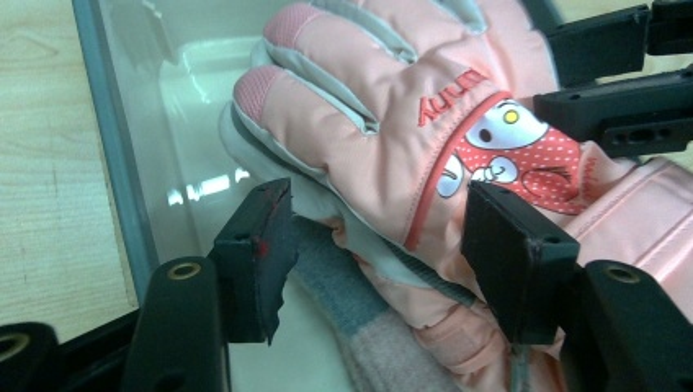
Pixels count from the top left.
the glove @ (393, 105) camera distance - 9.6 centimeters
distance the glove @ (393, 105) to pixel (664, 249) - 7.4 centimeters
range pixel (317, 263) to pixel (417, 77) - 9.9 centimeters
